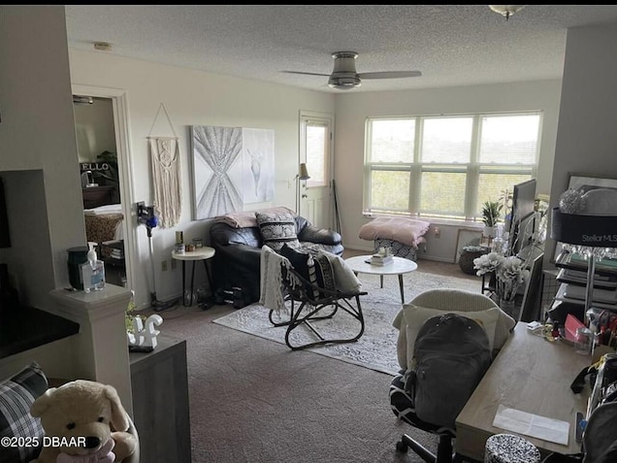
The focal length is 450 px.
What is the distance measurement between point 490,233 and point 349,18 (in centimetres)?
372

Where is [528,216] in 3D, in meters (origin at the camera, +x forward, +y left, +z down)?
(3.55, -1.75, -0.12)

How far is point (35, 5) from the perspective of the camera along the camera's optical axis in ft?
4.64

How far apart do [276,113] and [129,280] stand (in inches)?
112

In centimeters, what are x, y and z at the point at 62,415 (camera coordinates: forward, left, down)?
(128, 71, 53)

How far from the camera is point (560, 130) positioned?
3.15 metres

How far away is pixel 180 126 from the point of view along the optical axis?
15.1 feet

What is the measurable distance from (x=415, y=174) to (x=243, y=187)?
8.56 ft

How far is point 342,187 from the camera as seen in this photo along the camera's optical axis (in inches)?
281

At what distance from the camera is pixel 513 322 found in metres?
2.20

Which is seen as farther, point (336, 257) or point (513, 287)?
point (336, 257)

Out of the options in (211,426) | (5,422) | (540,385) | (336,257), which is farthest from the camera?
(336,257)

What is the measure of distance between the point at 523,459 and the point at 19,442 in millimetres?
1361

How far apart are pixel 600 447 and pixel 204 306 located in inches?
154

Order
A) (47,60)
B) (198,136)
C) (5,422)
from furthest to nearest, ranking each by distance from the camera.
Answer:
1. (198,136)
2. (47,60)
3. (5,422)

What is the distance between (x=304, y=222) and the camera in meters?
5.74

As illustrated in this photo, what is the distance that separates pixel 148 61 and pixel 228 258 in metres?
2.04

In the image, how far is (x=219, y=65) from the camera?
4.39 meters

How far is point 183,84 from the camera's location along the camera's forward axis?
4578mm

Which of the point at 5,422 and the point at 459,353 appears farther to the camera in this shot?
the point at 459,353

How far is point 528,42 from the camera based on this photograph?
11.2ft

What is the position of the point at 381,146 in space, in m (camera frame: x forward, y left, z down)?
(6.75, -1.11, -1.29)

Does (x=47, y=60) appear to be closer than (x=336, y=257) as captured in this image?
Yes
